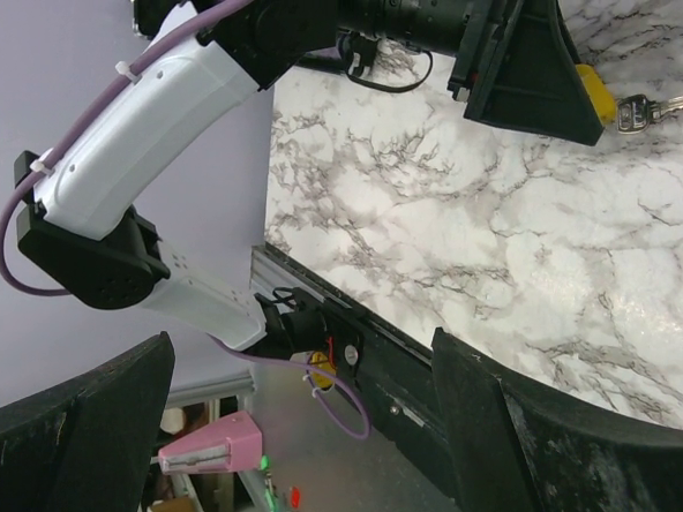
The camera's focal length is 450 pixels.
Q: If a wipe transition reveals the image starting from the right edge, is the gripper revealed before or after the yellow tag located at (600, 92)?
A: after
Q: If the camera were level and pointing due north, would the yellow tag located at (600, 92) be toward the west or east?
A: east
Q: Which direction, right or left, would the silver key located at (638, 112) travel in this view if relocated farther from the gripper on the same side?
A: right
Q: Suppose the image is mirrored across its vertical midline. Is the silver key located at (638, 112) then right or left of centre?
A: left
